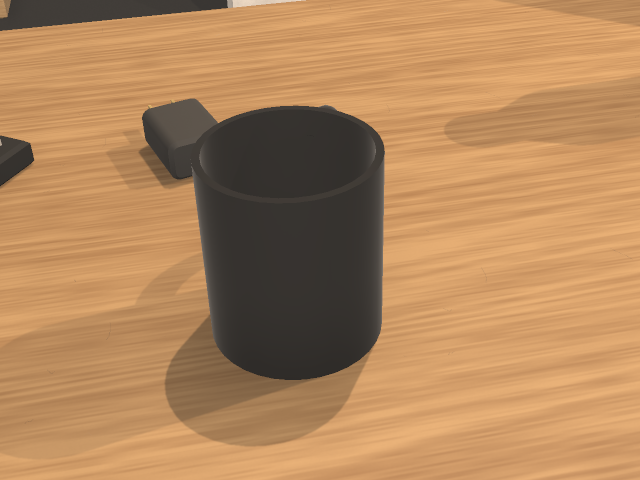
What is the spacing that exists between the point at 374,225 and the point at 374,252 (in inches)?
0.46

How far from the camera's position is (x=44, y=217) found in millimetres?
426

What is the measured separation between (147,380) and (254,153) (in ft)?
0.307

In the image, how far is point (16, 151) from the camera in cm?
45.2

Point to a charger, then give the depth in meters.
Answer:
(176, 133), 0.444 meters

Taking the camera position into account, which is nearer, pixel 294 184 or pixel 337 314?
pixel 337 314

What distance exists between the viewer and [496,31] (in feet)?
1.930

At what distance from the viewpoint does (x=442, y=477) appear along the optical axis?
0.295 metres

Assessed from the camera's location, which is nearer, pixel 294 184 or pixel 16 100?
pixel 294 184

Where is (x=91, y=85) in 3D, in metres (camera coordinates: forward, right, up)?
(0.539, -0.135, 0.091)

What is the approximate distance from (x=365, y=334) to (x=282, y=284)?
0.046 meters

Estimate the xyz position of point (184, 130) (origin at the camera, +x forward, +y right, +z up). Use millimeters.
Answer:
(446, -66, 54)

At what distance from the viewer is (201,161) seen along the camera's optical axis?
320 mm

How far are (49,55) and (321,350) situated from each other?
34.0 centimetres

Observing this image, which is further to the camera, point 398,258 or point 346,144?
point 398,258

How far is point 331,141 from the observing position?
34.4 cm

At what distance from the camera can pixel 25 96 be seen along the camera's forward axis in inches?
20.85

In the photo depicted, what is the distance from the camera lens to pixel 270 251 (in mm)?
300
